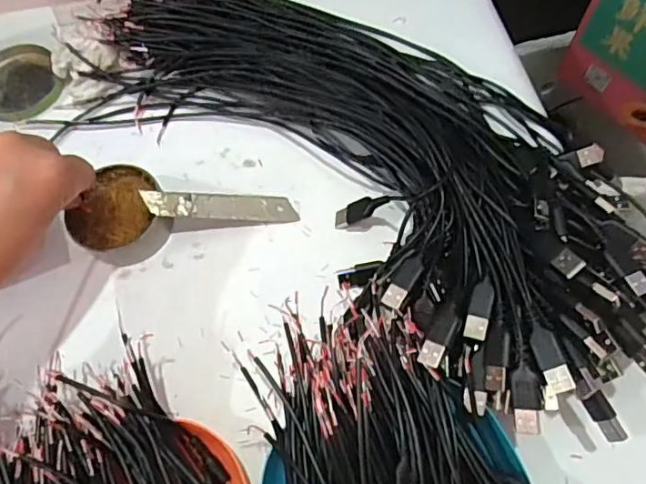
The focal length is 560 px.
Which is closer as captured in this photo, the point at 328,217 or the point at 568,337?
the point at 568,337

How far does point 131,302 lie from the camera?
383 mm

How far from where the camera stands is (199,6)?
1.468 ft

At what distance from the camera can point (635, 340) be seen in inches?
11.45

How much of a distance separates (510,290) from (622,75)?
494mm

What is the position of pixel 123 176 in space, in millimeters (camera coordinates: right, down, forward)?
(-138, -46, 395)

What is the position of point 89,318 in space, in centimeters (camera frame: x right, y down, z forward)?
(-15.4, 5.1, 38.1)

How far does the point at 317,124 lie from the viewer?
41.0cm

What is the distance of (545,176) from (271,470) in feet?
0.772

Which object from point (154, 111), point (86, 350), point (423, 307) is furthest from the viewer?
point (154, 111)

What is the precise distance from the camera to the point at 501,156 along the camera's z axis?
363 mm

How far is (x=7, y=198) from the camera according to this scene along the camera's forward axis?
278 mm

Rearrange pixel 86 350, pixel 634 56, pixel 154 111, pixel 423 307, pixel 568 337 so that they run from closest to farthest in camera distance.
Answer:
pixel 568 337 → pixel 423 307 → pixel 86 350 → pixel 154 111 → pixel 634 56

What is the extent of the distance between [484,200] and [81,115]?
31.0 cm

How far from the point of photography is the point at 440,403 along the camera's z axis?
304mm

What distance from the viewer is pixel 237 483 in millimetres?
322

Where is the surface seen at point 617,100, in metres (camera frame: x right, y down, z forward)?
(0.374, -0.180, 0.696)

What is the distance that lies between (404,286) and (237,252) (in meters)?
0.125

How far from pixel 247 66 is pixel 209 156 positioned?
0.074 m

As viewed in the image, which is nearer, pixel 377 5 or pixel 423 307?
pixel 423 307

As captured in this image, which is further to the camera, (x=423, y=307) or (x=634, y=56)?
(x=634, y=56)

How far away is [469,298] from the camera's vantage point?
12.59 inches

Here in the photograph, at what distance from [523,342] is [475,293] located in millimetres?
40
